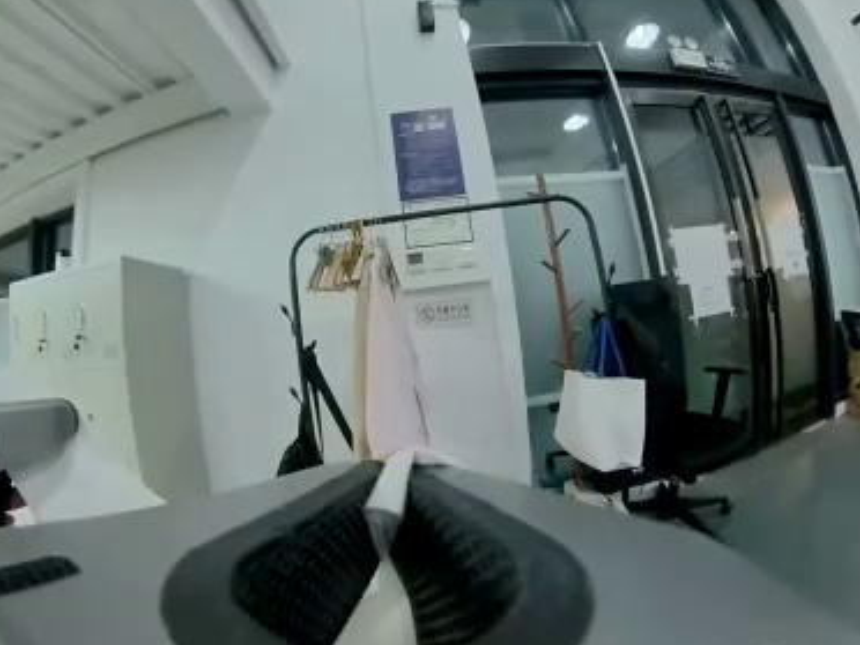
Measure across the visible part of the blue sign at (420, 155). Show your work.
Actual span ≈ 29.3 cm
Opposite edges: (397, 159), (459, 151)
Span in the image = √((459 - 397)² + (159 - 151)²) = 63 px
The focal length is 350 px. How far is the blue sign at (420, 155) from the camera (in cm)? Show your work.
Depth = focal length × actual span / span in the image = 350 × 29.3 / 63 = 162.8 cm
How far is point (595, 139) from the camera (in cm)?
195.1
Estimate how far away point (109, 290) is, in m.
1.20
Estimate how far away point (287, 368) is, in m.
1.55
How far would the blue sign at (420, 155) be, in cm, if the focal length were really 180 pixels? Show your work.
Depth = focal length × actual span / span in the image = 180 × 29.3 / 63 = 83.7 cm
